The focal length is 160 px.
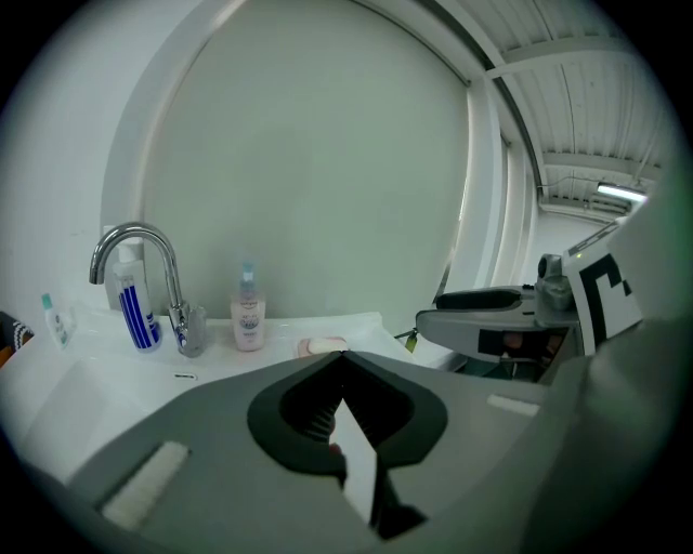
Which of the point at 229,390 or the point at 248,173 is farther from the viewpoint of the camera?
the point at 248,173

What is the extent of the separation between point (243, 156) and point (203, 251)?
1.028 feet

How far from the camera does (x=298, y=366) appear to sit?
81mm

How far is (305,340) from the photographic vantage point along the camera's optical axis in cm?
38.4

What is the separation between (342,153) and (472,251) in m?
0.973

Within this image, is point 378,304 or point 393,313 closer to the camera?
point 378,304

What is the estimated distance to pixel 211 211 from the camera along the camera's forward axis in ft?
1.272

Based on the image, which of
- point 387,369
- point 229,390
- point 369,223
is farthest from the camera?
point 369,223

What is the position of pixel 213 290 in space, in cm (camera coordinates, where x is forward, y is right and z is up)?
(44.0, -41.2, -4.9)

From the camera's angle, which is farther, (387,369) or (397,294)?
(397,294)

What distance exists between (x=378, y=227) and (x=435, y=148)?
2.038 ft

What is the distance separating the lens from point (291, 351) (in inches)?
13.51

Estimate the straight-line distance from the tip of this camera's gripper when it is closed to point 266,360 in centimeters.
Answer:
27.9

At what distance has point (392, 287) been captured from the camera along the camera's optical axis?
0.810 meters

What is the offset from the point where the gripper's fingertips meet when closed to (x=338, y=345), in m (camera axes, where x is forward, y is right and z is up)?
(0.274, -0.020, -0.121)

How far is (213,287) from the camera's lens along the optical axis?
0.438 metres

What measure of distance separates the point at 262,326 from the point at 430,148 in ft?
3.530

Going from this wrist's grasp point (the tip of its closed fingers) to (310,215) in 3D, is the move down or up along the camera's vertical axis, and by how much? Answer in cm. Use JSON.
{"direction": "up", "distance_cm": 25.6}

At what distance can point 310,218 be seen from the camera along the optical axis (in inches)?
21.02

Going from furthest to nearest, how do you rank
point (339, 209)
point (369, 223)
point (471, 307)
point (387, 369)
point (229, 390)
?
point (369, 223)
point (339, 209)
point (471, 307)
point (387, 369)
point (229, 390)

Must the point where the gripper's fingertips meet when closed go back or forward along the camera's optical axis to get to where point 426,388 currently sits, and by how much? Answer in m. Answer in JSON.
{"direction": "back", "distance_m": 0.052}

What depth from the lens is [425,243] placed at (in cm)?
84.0

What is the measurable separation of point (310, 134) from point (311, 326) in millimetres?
609

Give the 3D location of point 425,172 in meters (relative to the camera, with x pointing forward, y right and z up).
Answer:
(0.708, 0.420, 0.529)

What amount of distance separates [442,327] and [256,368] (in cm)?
32.7

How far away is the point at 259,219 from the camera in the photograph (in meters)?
0.461

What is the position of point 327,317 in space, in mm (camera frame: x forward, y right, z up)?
(436, -43, -116)
